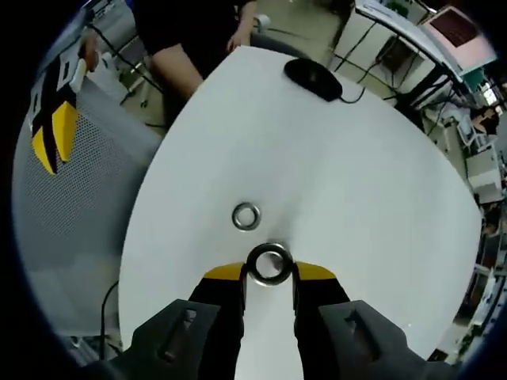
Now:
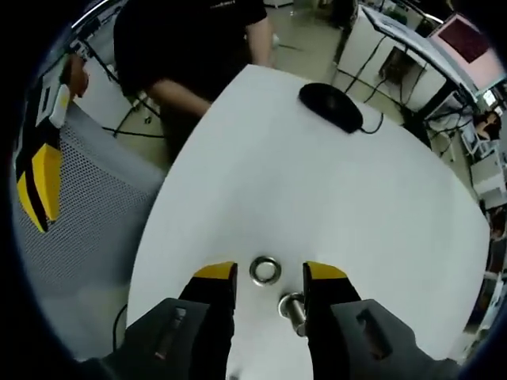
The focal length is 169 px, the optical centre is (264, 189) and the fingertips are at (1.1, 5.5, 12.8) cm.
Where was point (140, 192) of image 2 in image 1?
[135, 162]
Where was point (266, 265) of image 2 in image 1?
[248, 212]
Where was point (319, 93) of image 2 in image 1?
[303, 67]
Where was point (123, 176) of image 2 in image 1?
[122, 143]
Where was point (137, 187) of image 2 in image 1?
[133, 155]
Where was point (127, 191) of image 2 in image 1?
[125, 158]
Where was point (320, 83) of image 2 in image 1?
[304, 59]
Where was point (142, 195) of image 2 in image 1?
[136, 165]
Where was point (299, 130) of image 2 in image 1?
[282, 98]
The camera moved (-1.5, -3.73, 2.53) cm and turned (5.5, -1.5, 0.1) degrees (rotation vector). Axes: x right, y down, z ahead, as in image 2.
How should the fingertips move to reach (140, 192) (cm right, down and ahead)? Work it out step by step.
In image 1: (135, 162)
Lens distortion: too large to triangulate
Depth ≈ 18.6 cm
Right of the camera ≈ -17.1 cm
Down from the camera ≈ 0.5 cm
Offset = (right, down, depth) − fingertips = (-17.1, 0.5, 18.6) − (1.1, 5.5, 12.8) = (-18.2, -5.0, 5.8) cm
Would the fingertips close on that exact spot? no
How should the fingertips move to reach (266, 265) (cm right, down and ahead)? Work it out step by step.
In image 1: (248, 212)
Lens distortion: too large to triangulate
Depth ≈ 18.1 cm
Right of the camera ≈ 0.3 cm
Down from the camera ≈ 8.9 cm
Offset = (right, down, depth) − fingertips = (0.3, 8.9, 18.1) − (1.1, 5.5, 12.8) = (-0.8, 3.4, 5.3) cm
Would the fingertips close on that exact spot? no
